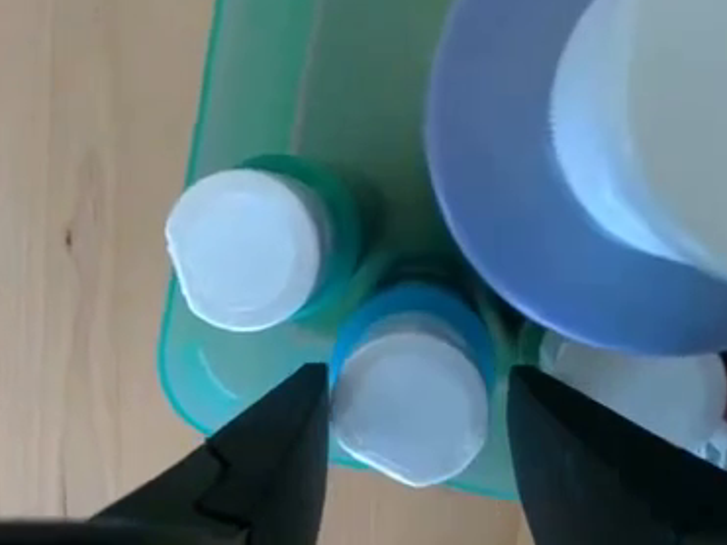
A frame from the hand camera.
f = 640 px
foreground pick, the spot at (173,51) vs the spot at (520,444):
spot at (520,444)
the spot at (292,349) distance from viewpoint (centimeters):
15
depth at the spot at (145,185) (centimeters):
21
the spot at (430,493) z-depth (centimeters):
21
